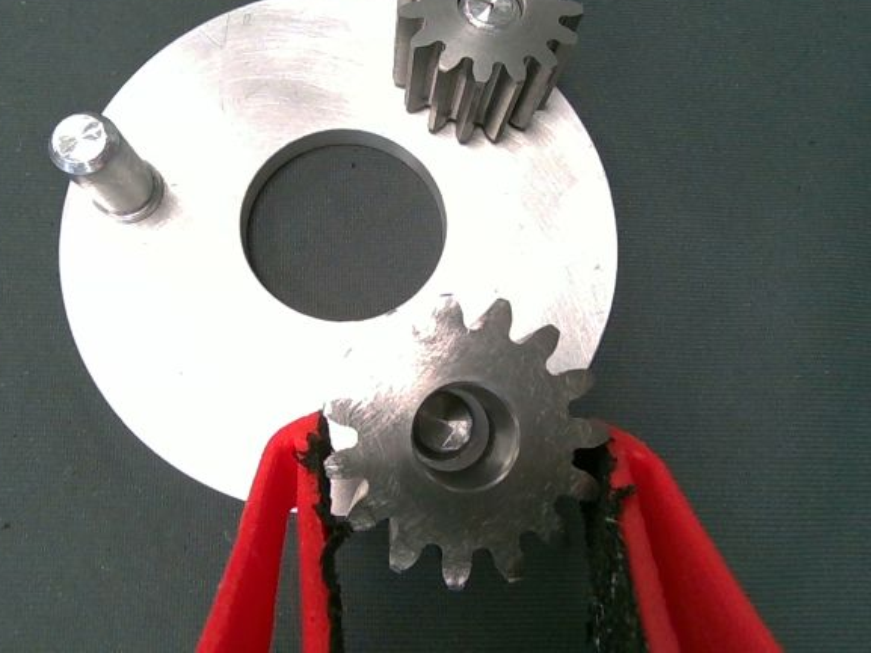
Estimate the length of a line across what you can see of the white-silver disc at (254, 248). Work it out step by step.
True size ≈ 13.2 cm
Edge pixels: (69, 320), (580, 122)
Apparent size = √((580 - 69)² + (320 - 122)²) = 548 px
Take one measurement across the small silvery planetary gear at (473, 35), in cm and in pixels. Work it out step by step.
True size ≈ 3.8 cm
Edge pixels: (396, 30), (573, 43)
Apparent size = √((573 - 396)² + (43 - 30)²) = 177 px
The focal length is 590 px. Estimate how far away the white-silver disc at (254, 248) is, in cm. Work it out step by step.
Depth = focal length · true size / apparent size = 590 · 13.2 / 548 = 14.2 cm
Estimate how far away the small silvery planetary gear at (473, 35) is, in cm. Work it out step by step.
Depth = focal length · true size / apparent size = 590 · 3.8 / 177 = 12.7 cm
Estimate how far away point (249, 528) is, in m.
0.072
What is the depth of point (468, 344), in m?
0.081
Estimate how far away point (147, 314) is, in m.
0.135
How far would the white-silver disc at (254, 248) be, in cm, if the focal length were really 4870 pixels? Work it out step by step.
Depth = focal length · true size / apparent size = 4870 · 13.2 / 548 = 117.3 cm
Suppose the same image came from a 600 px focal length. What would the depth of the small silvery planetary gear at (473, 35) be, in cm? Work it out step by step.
Depth = focal length · true size / apparent size = 600 · 3.8 / 177 = 12.9 cm
